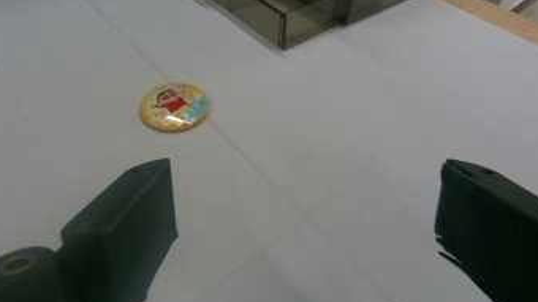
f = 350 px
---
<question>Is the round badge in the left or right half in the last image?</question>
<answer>left</answer>
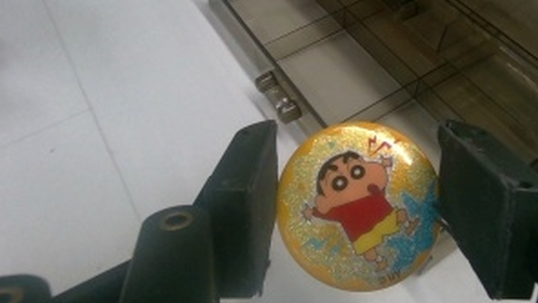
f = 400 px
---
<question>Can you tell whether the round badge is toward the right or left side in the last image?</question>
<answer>right</answer>
